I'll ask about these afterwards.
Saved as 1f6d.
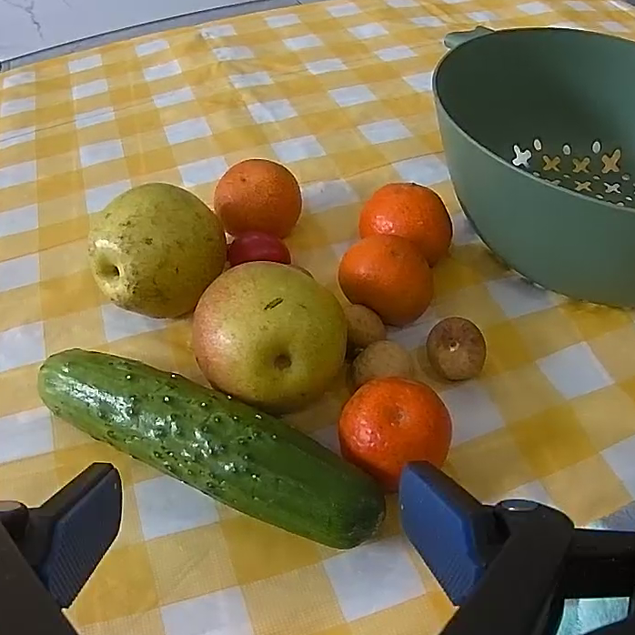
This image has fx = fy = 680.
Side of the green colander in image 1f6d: right.
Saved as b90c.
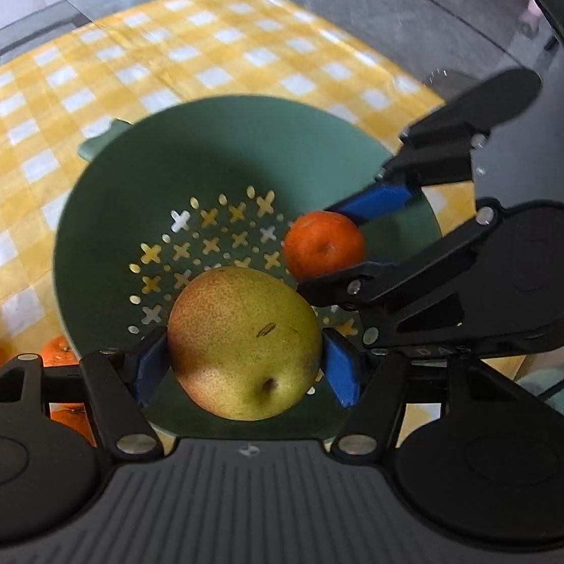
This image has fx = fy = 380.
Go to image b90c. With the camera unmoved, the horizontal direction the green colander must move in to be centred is right.
